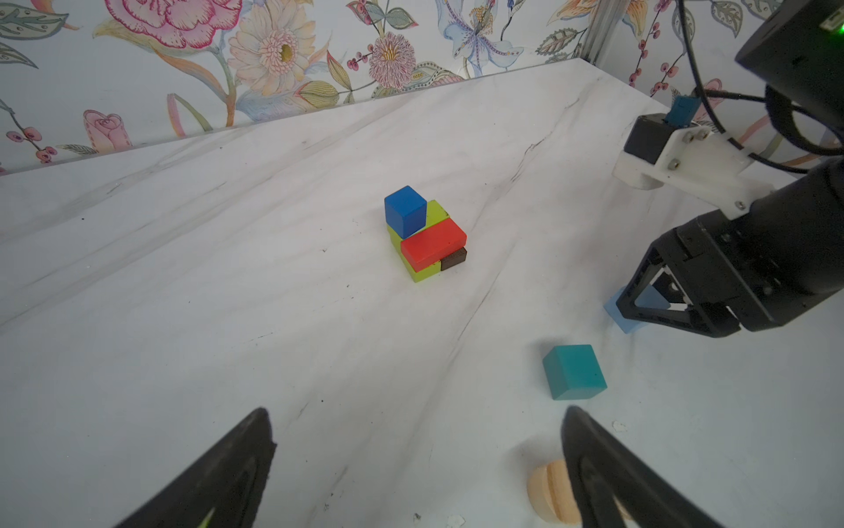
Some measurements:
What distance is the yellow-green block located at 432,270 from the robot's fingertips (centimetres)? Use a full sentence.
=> From the end effector fingertips to the yellow-green block located at 432,270 it is 21 cm.
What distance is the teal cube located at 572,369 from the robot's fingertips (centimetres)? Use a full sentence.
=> From the end effector fingertips to the teal cube located at 572,369 it is 17 cm.
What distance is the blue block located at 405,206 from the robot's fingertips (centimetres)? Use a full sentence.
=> From the end effector fingertips to the blue block located at 405,206 it is 20 cm.
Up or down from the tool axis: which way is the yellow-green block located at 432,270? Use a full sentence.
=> For pointing at the yellow-green block located at 432,270, the required vertical shift in the gripper's own frame is down.
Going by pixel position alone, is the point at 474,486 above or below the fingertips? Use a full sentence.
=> The point at 474,486 appears below the fingertips in the shot.
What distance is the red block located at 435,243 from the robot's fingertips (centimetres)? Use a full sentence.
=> From the end effector fingertips to the red block located at 435,243 it is 21 cm.
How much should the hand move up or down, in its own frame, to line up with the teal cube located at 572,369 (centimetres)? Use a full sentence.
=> In the tool frame, the vertical correction needed to align with the teal cube located at 572,369 is 8 cm down.
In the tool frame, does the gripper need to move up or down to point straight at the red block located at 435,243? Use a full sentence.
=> To aim directly at the red block located at 435,243, the end effector must shift, in its own frame, down.
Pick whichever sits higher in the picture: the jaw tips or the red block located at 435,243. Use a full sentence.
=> The red block located at 435,243 is higher in the picture.
